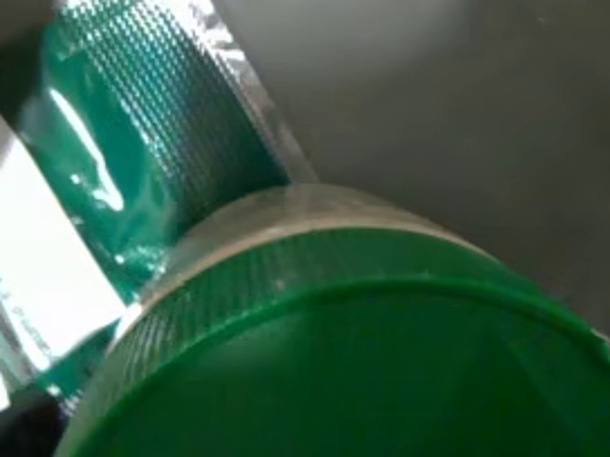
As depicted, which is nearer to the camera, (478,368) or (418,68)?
(478,368)

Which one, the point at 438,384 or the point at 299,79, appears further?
the point at 299,79

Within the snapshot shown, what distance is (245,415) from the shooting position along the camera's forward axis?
0.07 m

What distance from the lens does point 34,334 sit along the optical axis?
13.6cm

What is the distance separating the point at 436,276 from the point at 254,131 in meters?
0.08

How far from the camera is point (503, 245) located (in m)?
0.14

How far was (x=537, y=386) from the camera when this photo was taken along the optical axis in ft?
0.22

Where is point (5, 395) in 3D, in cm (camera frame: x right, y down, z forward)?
(-5.1, 2.9, 13.2)

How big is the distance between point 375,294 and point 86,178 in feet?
0.28

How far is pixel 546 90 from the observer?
0.14 meters

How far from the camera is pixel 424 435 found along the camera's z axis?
0.07m

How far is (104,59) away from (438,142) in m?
0.06

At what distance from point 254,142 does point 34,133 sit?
0.130ft

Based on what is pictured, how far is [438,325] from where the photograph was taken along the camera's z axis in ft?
0.22

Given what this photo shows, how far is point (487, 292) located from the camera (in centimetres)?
6.6

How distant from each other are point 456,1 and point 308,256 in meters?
0.08

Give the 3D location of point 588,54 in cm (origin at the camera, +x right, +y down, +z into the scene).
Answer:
(5.6, -3.4, 13.8)

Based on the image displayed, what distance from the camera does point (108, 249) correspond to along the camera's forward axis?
0.449 feet

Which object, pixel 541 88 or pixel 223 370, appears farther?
pixel 541 88

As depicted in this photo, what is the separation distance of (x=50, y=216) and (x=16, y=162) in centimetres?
1.1

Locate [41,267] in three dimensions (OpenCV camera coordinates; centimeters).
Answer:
(-4.7, 0.7, 13.6)
